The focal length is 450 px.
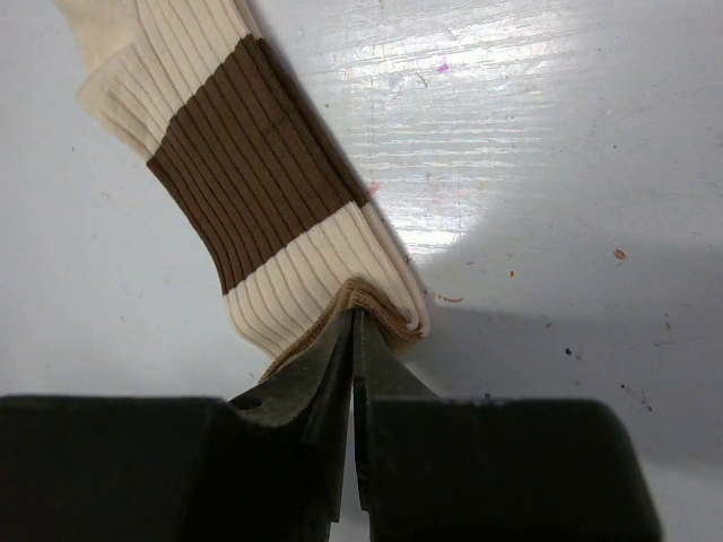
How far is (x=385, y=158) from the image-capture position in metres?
0.136

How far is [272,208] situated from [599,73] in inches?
4.20

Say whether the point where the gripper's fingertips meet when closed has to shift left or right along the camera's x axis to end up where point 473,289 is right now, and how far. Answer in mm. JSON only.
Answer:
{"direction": "right", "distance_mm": 37}

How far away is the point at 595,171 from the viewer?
10.7 cm

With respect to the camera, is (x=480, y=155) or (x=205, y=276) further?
(x=205, y=276)

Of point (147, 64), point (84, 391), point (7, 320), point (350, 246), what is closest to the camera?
point (350, 246)

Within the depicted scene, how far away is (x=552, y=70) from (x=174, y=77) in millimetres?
134

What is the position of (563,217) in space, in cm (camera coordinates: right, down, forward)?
(5.0, -1.3, 11.5)

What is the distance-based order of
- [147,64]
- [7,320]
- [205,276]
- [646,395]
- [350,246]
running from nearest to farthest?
[646,395] → [350,246] → [147,64] → [205,276] → [7,320]

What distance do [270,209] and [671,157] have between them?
0.392 feet

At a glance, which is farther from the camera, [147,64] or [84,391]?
[84,391]

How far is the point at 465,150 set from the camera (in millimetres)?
123

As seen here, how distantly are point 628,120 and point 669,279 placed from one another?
0.039 metres

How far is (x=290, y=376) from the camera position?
0.296 ft

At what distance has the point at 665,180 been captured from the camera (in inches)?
3.96

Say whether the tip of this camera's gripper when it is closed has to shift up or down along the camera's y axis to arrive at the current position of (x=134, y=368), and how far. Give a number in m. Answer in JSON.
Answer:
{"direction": "down", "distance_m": 0.043}

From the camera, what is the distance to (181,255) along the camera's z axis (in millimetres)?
209

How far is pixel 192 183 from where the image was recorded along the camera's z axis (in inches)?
6.97

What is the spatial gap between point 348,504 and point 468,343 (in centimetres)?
8.5

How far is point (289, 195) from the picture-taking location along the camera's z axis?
0.500 ft

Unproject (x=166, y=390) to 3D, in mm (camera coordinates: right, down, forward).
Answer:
(-120, 71, 260)

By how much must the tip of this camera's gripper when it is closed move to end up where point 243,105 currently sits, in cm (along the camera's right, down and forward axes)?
(-3.8, -7.4, 0.2)

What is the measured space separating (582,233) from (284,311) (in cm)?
10.7

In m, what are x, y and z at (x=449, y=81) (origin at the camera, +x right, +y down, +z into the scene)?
(0.021, -0.050, 0.119)

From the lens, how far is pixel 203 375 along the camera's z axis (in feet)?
0.763

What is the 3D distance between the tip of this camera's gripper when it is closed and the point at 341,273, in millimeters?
17

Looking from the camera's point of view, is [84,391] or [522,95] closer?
[522,95]
